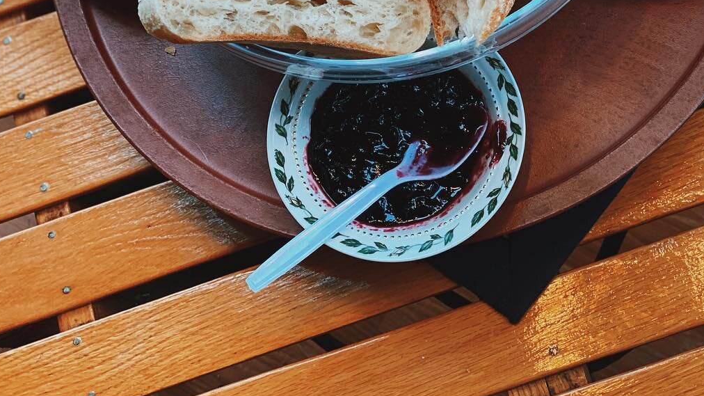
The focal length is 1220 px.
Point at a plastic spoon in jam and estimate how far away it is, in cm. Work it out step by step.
Location: (362, 200)
Edges: (248, 280), (486, 122)
Size in the image = √((486 - 248)² + (280 - 122)²) = 286 px
Physical size ≈ 12.3 cm
Distance = focal length × physical size / size in the image = 1220 × 12.3 / 286 = 52.5 cm
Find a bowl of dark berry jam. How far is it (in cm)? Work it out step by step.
Location: (378, 141)
Edges: (270, 165), (522, 145)
Size in the image = √((522 - 270)² + (165 - 145)²) = 253 px
Physical size ≈ 11.4 cm
Distance = focal length × physical size / size in the image = 1220 × 11.4 / 253 = 55.0 cm
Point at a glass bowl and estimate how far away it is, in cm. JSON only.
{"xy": [357, 69], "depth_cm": 48.5}
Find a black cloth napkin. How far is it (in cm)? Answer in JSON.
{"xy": [564, 232], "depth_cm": 56.2}
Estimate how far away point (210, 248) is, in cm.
58.3
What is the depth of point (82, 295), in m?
0.587
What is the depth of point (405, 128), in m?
0.542
